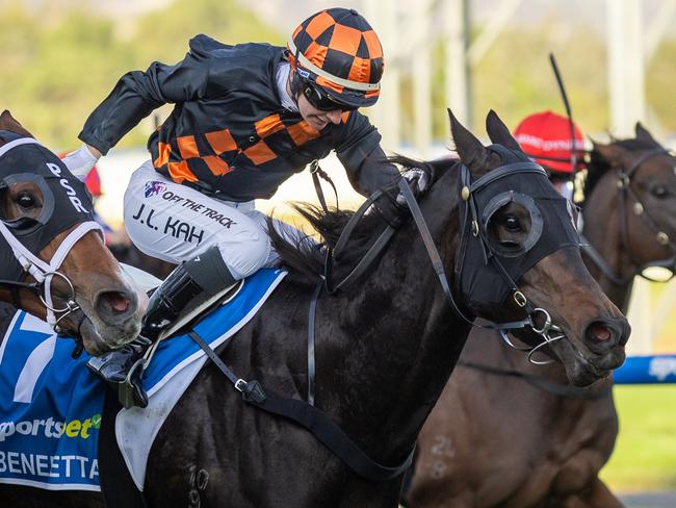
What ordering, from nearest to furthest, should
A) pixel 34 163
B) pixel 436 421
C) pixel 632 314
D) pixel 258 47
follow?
1. pixel 34 163
2. pixel 258 47
3. pixel 436 421
4. pixel 632 314

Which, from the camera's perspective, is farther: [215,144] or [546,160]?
[546,160]

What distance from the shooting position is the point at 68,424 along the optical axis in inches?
324

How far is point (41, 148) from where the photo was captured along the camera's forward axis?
24.6 ft

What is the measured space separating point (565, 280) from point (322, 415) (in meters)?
1.04

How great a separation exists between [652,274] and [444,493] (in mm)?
23532

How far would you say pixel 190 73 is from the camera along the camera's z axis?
841 centimetres

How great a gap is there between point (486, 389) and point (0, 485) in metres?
3.22

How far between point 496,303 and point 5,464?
199 cm

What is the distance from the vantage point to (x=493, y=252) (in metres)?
7.31

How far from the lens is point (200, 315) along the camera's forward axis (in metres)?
8.24

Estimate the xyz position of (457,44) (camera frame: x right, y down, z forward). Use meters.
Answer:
(1.37, -2.40, 27.86)

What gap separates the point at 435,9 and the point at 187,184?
2084 cm

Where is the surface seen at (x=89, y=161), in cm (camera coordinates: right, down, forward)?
(-81, -30, 796)

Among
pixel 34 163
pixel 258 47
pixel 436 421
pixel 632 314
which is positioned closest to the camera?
pixel 34 163

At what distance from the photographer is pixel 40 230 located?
7105 millimetres

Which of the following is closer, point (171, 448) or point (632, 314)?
point (171, 448)

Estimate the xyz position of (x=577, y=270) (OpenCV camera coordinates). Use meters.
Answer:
(0.71, 0.05, 7.15)

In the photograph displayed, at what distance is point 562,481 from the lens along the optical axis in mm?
10844

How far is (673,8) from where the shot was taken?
2902 cm

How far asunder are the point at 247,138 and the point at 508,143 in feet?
3.78

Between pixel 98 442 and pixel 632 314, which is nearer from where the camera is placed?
pixel 98 442

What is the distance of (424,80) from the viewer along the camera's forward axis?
3744 centimetres
